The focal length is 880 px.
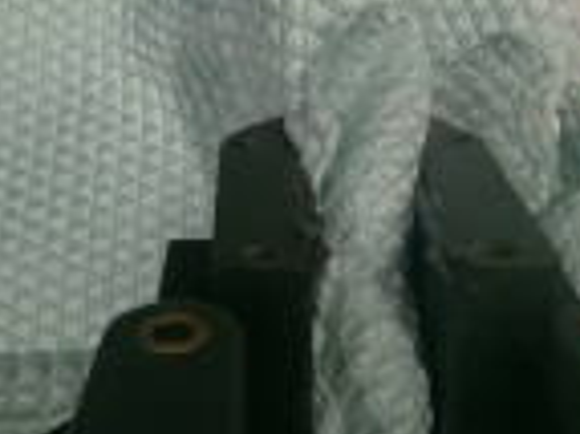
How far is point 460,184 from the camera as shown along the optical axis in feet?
0.275

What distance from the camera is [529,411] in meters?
0.076

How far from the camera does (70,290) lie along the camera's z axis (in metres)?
0.102

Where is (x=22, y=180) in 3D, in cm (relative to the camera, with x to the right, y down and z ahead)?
(-3.4, -0.5, 11.1)

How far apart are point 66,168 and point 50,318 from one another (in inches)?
0.86

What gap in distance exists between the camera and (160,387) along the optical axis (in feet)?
0.213

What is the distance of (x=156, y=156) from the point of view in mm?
116

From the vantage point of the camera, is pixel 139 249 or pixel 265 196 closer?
pixel 265 196

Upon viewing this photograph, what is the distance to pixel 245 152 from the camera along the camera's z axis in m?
0.091

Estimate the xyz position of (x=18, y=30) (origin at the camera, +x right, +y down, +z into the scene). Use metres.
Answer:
(-0.039, -0.027, 0.124)

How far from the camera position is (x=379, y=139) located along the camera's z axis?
0.089 meters

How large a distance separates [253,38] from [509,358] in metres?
0.047

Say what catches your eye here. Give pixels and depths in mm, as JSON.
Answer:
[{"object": "pale green waffle-weave cloth", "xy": [302, 62], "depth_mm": 96}]

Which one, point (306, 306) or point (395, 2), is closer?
point (306, 306)

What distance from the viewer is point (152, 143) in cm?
11.6
